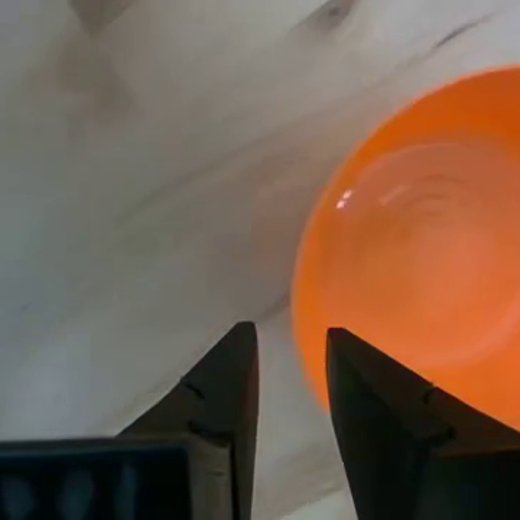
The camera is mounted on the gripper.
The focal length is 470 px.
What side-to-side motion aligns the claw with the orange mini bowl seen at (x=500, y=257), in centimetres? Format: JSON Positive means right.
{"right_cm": 8.1}

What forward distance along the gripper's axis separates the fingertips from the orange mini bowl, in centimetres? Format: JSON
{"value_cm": 6.8}

